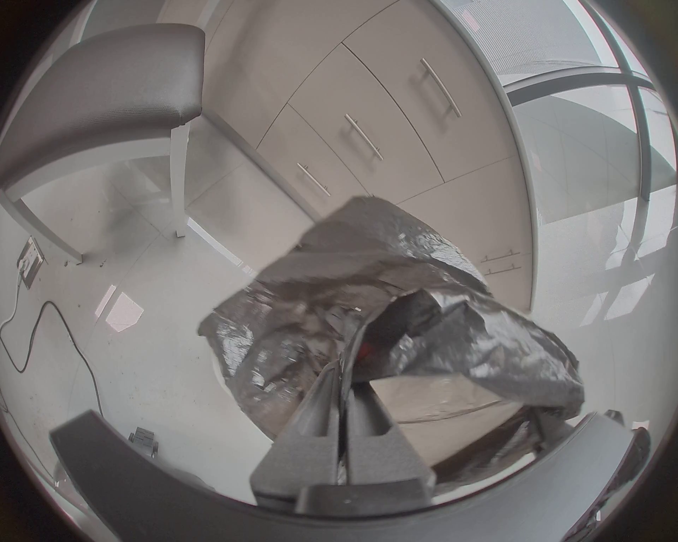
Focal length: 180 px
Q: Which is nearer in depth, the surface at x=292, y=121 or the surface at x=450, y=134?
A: surface at x=450, y=134
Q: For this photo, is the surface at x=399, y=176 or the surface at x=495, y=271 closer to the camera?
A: surface at x=399, y=176
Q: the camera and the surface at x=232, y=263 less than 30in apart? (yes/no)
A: yes
